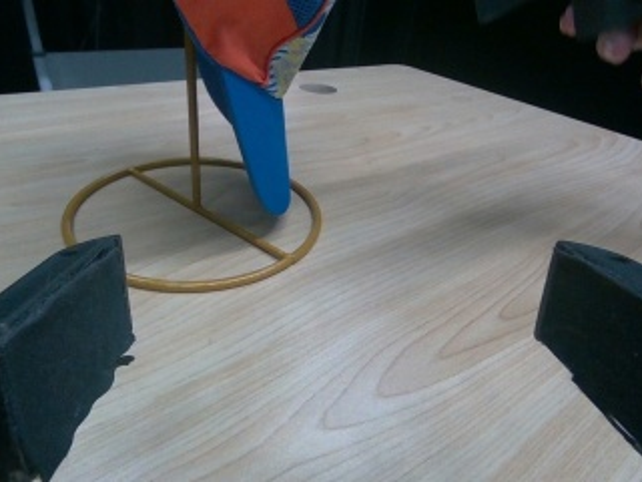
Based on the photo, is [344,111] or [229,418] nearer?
[229,418]

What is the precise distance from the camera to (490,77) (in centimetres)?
152.3

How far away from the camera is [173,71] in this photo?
172.5 centimetres

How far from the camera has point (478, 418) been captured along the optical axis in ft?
0.580

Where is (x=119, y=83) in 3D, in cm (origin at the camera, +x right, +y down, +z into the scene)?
(-77.9, -60.9, 163.0)

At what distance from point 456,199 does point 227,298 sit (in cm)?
20.4

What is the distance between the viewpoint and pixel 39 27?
1.409 metres

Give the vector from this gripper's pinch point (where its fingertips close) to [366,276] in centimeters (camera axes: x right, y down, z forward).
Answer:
(2.3, 1.2, 13.2)

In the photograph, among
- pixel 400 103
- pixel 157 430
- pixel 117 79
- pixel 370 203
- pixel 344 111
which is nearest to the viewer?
pixel 157 430

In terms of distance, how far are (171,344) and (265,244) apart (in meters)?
0.085

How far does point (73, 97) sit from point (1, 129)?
107 mm

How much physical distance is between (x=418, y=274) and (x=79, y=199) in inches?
8.55

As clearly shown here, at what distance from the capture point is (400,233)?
289 mm

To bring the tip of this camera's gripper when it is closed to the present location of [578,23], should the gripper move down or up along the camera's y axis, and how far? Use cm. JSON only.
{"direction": "up", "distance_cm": 9.4}

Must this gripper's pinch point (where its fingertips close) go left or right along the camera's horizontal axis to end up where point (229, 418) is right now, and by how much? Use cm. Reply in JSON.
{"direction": "left", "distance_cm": 3.7}

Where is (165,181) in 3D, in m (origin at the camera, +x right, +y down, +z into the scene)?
(-0.114, -0.043, 0.311)

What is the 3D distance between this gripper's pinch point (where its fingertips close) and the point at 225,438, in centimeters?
8.4

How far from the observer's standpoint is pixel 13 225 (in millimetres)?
245

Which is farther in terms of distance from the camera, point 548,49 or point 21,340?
point 548,49

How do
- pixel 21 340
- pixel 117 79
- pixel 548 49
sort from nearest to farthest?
pixel 21 340, pixel 548 49, pixel 117 79

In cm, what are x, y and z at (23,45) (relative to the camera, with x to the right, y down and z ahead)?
(-100.3, -65.9, 139.5)

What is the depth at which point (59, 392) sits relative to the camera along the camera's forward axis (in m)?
0.067

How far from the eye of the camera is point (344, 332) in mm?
207

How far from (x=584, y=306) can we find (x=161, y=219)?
24.3 centimetres

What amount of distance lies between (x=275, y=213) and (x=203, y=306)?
0.224 feet

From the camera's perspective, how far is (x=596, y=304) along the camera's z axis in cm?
7.2

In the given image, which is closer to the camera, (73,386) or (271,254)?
(73,386)
